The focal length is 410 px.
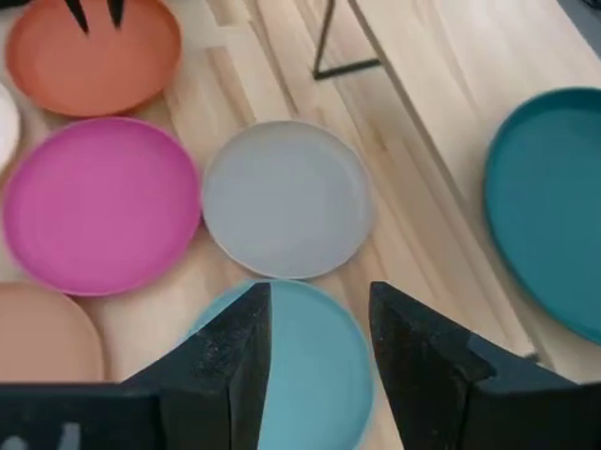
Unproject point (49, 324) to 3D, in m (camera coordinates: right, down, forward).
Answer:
(-0.241, 0.096, 0.379)

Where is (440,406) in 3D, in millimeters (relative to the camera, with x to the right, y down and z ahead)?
(24, 31, 70)

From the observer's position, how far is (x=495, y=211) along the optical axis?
0.30 metres

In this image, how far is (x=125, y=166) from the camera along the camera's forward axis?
448 mm

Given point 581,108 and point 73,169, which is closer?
point 581,108

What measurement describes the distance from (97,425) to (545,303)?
29.9 cm

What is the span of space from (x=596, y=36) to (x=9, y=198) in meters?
2.34

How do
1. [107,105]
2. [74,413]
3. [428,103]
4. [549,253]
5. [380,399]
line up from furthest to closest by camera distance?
[107,105] > [380,399] > [428,103] > [549,253] > [74,413]

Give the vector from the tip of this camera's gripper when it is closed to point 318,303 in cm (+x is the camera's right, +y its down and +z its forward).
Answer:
(1.2, 6.2, 31.2)

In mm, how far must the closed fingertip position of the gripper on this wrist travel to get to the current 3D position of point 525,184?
271

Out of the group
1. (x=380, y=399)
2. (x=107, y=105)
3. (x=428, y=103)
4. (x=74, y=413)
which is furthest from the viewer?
(x=107, y=105)

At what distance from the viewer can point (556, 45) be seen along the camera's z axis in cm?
39.5

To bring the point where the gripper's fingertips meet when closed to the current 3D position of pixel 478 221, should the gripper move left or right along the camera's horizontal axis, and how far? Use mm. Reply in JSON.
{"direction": "right", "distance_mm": 127}

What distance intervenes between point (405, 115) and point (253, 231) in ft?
0.82

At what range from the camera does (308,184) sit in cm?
47.1

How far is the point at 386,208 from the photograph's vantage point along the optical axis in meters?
0.47

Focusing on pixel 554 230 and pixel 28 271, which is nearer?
pixel 554 230

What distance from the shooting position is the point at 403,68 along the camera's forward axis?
360 millimetres

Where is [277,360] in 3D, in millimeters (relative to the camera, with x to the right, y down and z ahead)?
(-23, 133, 396)

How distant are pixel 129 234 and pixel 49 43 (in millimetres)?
273

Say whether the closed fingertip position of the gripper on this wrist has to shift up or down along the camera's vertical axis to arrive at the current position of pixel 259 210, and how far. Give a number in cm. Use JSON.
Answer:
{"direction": "up", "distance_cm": 3.5}

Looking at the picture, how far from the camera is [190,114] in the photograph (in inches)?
19.07

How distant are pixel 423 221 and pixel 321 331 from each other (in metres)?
0.18

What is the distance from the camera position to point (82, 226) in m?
0.42

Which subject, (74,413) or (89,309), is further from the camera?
(89,309)

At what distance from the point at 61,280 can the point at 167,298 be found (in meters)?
0.10

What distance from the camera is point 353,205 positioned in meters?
0.47
